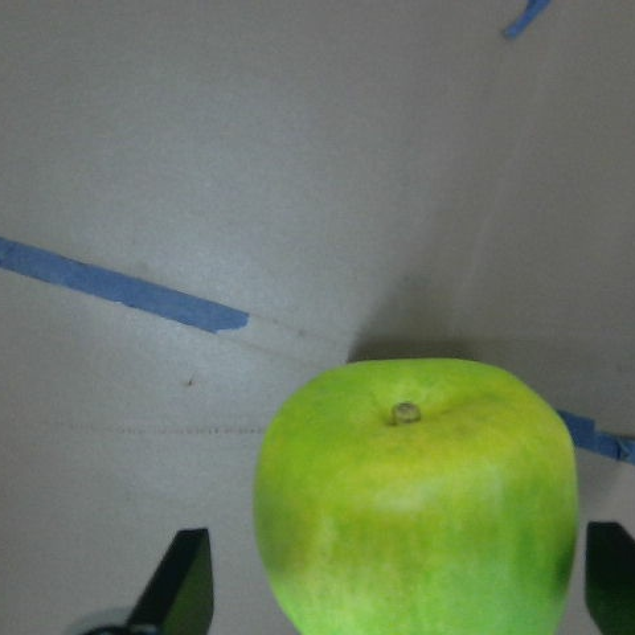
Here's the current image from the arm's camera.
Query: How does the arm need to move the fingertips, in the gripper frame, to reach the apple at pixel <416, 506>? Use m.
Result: right: 0.002 meters / up: 0.024 meters / back: 0.035 meters
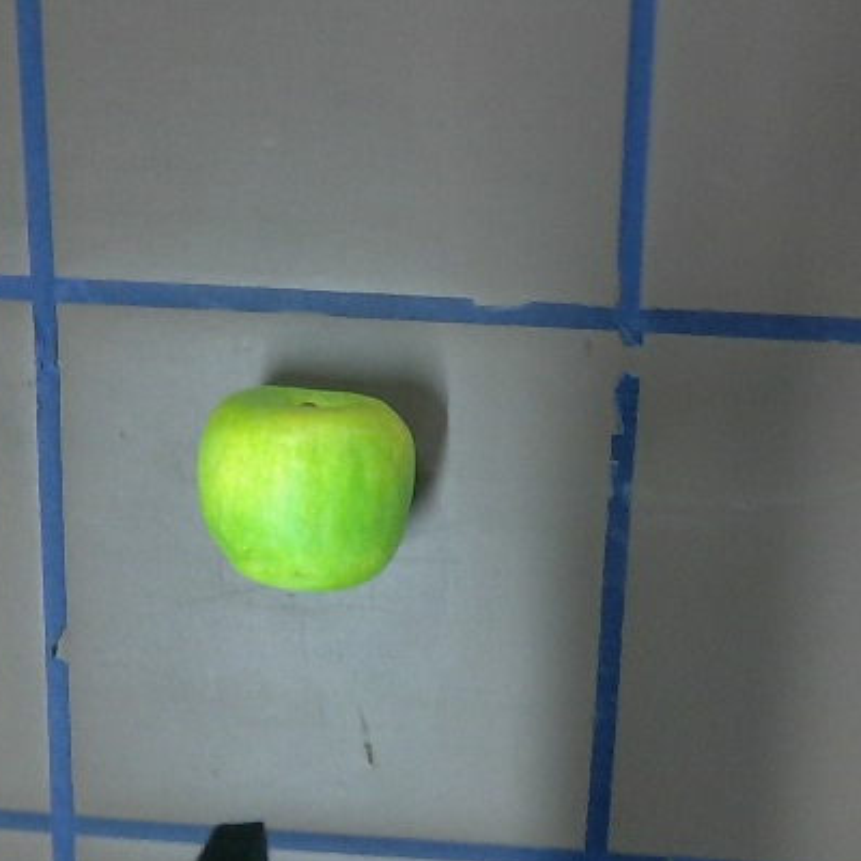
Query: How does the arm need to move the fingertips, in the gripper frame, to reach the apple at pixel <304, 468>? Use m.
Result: left: 0.078 meters / up: 0.041 meters / forward: 0.189 meters
